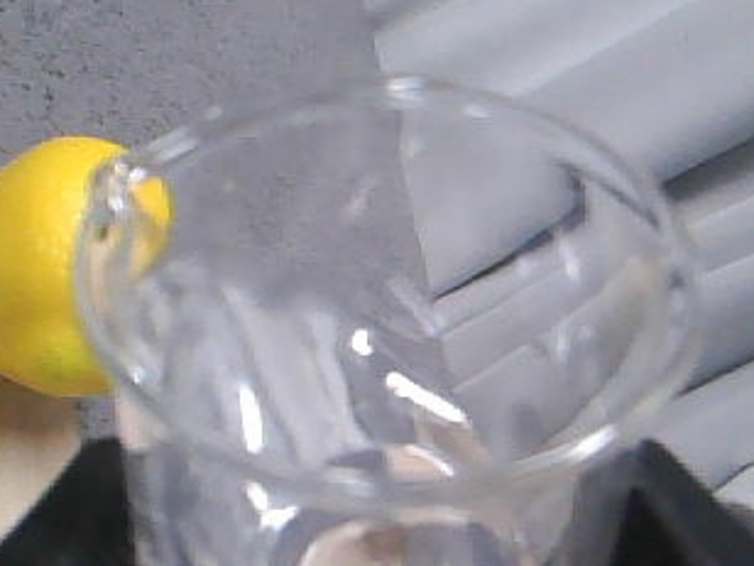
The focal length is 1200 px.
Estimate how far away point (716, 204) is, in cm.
63.7
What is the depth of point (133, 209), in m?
0.101
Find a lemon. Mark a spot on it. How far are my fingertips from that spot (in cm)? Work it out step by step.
Where the fingertips would meet: at (390, 526), depth: about 11.7 cm
Lemon: at (13, 253), depth: about 31.2 cm
Forward = object depth - fingertip depth = 31.2 - 11.7 = 19.5 cm
Right of the fingertips: about -9.7 cm
Down from the fingertips: about -1.8 cm
Distance = sqrt(forward^2 + right^2 + down^2) = sqrt(19.5^2 + (-9.7)^2 + (-1.8)^2) = 21.9 cm
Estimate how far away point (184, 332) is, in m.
0.113
